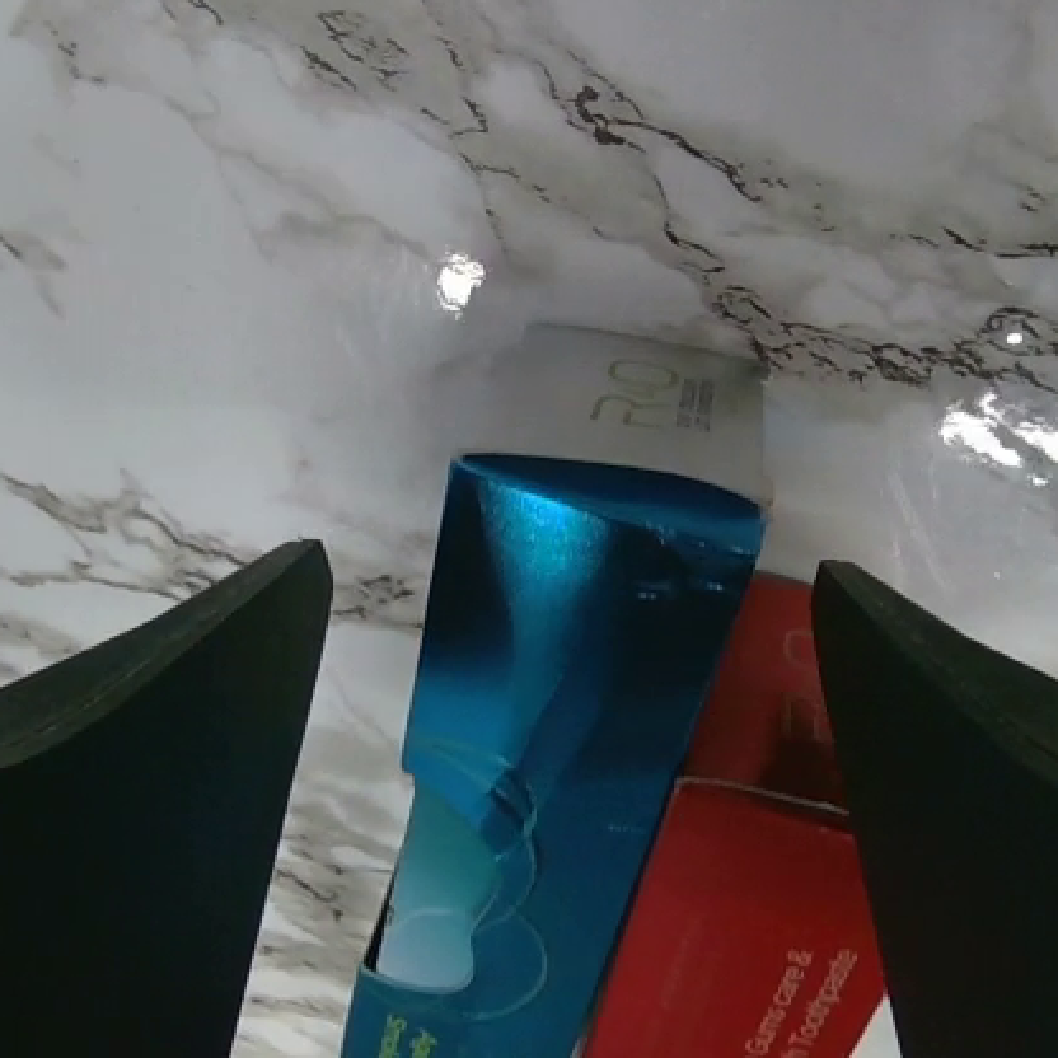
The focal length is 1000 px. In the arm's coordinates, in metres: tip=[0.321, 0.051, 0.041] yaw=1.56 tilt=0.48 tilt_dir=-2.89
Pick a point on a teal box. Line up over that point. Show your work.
Teal box: pixel (601, 530)
Where the gripper would land: (561, 585)
Offset right in the image: about 0.009 m
Offset up in the image: about 0.021 m
Image right, in the arm's axes = (cos(yaw), sin(yaw)) = (cos(1.56), sin(1.56)) = (0.011, 1.000)
Image up, in the arm's axes = (-sin(yaw), cos(yaw)) = (-1.000, 0.011)
Move = offset right * image right + offset up * image up = 0.009 * (0.011, 1.000) + 0.021 * (-1.000, 0.011) = (-0.021, 0.009) m
Goal = tip + move = (0.321, 0.051) + (-0.021, 0.009) = (0.300, 0.060) m
Length of the move = sqrt((-0.021)^2 + 0.009^2) = 0.023 m
Already lined up (within 0.02 m)? 0.023 >= 0.02, so no
